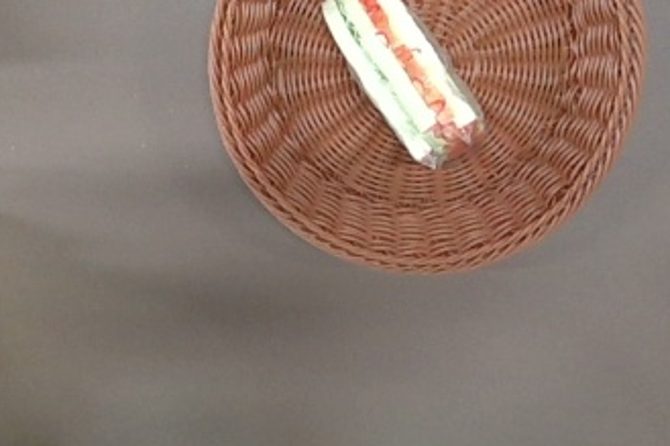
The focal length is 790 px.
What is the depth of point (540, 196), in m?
0.573
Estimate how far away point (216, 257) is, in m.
0.640
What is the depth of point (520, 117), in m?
0.582
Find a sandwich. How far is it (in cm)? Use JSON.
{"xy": [398, 66], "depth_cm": 49.5}
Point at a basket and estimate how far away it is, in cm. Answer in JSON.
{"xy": [292, 151], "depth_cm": 59.3}
